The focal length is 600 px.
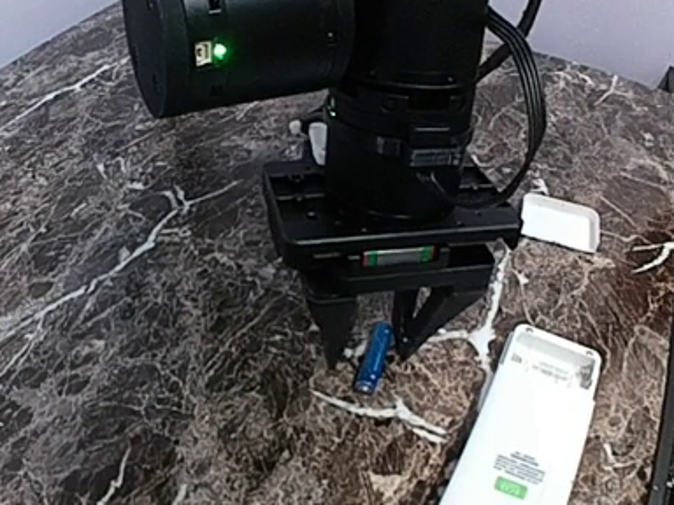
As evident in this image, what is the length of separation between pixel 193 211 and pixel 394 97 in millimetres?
235

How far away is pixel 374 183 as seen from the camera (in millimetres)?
224

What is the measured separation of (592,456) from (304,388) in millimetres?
153

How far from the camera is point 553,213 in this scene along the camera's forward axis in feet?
1.319

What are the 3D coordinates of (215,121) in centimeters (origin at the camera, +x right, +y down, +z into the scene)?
(-10.1, -11.1, 49.5)

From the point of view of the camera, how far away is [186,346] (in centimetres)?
32.0

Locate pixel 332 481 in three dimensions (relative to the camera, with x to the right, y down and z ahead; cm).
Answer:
(0.0, 10.5, 26.5)

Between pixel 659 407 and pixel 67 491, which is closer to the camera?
pixel 67 491

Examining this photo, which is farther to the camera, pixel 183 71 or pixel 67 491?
pixel 67 491

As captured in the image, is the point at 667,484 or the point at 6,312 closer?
the point at 667,484

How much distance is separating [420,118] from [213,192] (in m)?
0.245

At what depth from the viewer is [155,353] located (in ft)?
1.038

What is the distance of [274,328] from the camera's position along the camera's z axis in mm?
331

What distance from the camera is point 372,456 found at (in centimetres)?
27.5

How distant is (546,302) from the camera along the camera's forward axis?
35.0cm

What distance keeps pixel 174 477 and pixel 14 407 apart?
103 millimetres

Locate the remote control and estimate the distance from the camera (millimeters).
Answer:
(515, 455), 257 millimeters

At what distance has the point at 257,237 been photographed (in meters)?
0.387
